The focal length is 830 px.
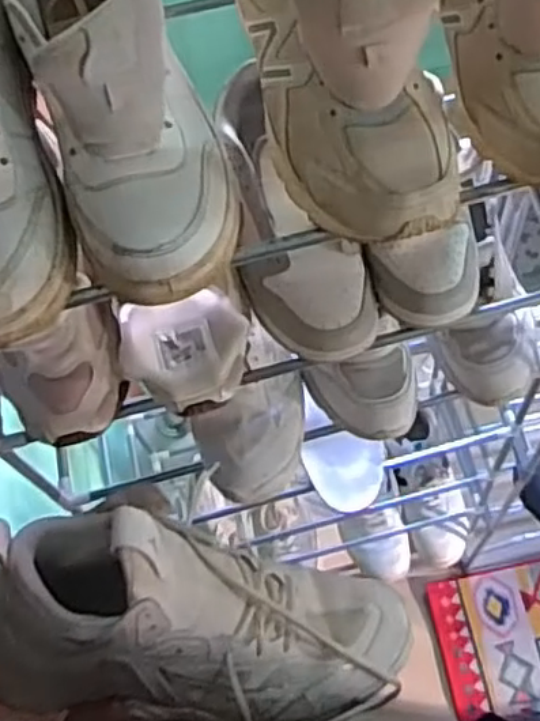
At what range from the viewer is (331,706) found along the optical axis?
0.587 meters

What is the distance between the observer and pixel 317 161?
0.458 meters

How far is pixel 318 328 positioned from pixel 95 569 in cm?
22.2

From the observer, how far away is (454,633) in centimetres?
160.4

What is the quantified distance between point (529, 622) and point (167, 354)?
1304mm

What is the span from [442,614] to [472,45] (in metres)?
1.343

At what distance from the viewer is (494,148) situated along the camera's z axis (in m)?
0.478

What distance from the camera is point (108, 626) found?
1.658 ft

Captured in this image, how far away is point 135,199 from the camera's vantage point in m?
0.444

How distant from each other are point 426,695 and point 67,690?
115.9 centimetres

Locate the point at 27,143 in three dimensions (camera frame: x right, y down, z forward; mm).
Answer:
(-137, -124, 475)

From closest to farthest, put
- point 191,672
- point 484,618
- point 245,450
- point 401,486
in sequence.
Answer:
point 191,672
point 245,450
point 401,486
point 484,618

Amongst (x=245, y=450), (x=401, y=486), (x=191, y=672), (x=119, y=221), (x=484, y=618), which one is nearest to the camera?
(x=119, y=221)

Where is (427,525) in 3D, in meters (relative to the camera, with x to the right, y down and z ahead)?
(0.271, 0.280, 1.427)

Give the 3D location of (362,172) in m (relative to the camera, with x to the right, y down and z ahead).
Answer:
(0.050, -0.102, 0.443)

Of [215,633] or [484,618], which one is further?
[484,618]

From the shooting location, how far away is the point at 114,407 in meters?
0.618

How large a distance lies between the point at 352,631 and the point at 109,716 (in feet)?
0.560

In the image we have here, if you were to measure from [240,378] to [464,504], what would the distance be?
35.81 inches

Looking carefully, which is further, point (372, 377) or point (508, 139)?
point (372, 377)

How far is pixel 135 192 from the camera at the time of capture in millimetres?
446

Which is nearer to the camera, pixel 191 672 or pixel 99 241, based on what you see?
pixel 99 241

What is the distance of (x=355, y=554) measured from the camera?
1.433 meters
